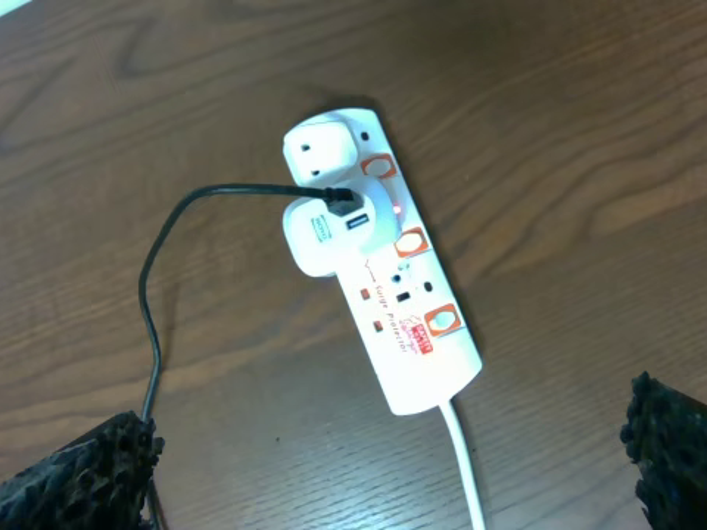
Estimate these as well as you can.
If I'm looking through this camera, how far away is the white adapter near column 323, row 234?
11.6 inches

